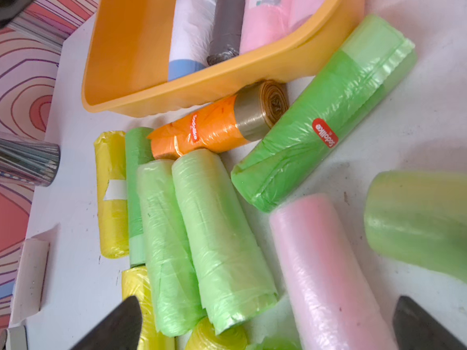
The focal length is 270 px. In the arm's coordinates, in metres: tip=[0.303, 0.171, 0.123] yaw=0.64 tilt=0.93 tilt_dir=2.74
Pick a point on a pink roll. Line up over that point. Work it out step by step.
Pink roll: at (328, 285)
Going straight down, the gripper lands at: (342, 288)
Error right in the picture ≈ -0.008 m
Error up in the picture ≈ 0.001 m
Picture right, in the arm's axes = (cos(yaw), sin(yaw)) = (cos(0.64), sin(0.64)) = (0.802, 0.597)
Picture up, in the arm's axes = (-sin(yaw), cos(yaw)) = (-0.597, 0.802)
Move = error right · picture right + error up · picture up = -0.008 · (0.802, 0.597) + 0.001 · (-0.597, 0.802) = (-0.007, -0.004) m
Target = tip + move = (0.303, 0.171) + (-0.007, -0.004) = (0.296, 0.167) m
Distance to move = √((-0.007)² + (-0.004)²) = 0.008 m
Lined up already (within 0.02 m)? 0.008 < 0.02, so yes
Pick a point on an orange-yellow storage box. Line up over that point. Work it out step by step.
Orange-yellow storage box: at (127, 22)
Going straight down, the gripper lands at: (342, 288)
Error right in the picture ≈ -0.298 m
Error up in the picture ≈ 0.318 m
Picture right, in the arm's axes = (cos(yaw), sin(yaw)) = (cos(0.64), sin(0.64)) = (0.802, 0.597)
Picture up, in the arm's axes = (-sin(yaw), cos(yaw)) = (-0.597, 0.802)
Move = error right · picture right + error up · picture up = -0.298 · (0.802, 0.597) + 0.318 · (-0.597, 0.802) = (-0.429, 0.077) m
Target = tip + move = (0.303, 0.171) + (-0.429, 0.077) = (-0.126, 0.248) m
Distance to move = √((-0.429)² + 0.077²) = 0.436 m
Lined up already (within 0.02 m)? 0.436 ≥ 0.02, so no
